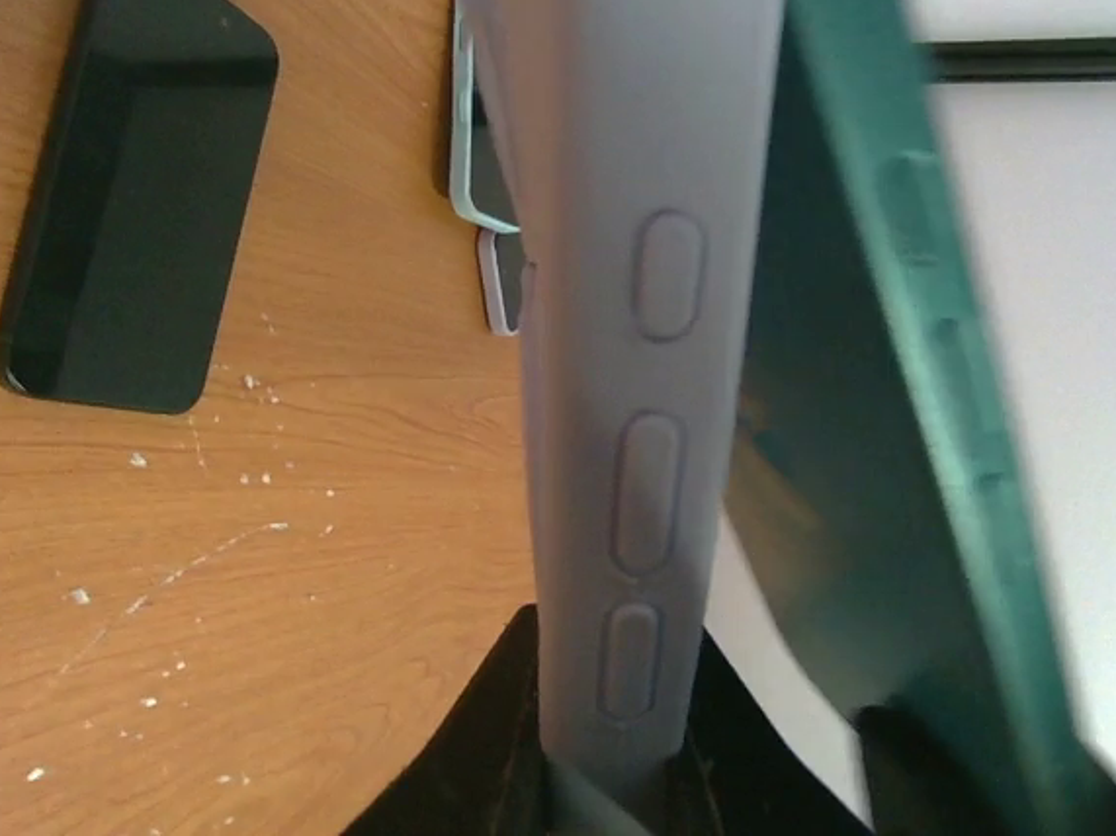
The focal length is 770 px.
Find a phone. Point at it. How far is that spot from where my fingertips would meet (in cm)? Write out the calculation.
Where the fingertips would meet: pixel (600, 649), depth: about 9.5 cm
Phone: pixel (112, 307), depth: about 24.2 cm
Ahead = object depth - fingertip depth = 24.2 - 9.5 = 14.7 cm
Right of the fingertips: about -15.4 cm
Down from the fingertips: about -5.5 cm
Straight-line distance = sqrt(ahead^2 + right^2 + down^2) = sqrt(14.7^2 + (-15.4)^2 + (-5.5)^2) = 22.0 cm
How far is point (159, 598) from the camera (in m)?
0.28
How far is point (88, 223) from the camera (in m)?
0.23
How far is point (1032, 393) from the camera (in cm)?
69.7
